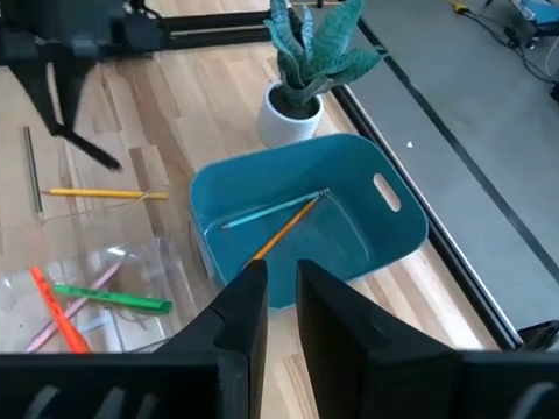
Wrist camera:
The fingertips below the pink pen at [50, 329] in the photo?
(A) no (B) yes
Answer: A
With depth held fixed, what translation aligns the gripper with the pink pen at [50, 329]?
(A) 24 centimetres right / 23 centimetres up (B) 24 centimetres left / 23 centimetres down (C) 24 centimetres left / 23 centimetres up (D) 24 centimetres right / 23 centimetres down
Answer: B
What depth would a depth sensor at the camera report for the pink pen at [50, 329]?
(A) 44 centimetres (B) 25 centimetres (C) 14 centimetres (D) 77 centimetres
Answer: A
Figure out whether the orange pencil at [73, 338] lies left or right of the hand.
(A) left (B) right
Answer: A
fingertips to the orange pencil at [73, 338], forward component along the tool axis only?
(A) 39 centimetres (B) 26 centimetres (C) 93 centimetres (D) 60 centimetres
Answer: B
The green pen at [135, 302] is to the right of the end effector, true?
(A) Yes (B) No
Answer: B
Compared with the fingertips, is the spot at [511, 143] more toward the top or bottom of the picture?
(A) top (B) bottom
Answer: A
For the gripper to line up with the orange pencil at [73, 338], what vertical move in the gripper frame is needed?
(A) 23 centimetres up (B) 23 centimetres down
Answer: B
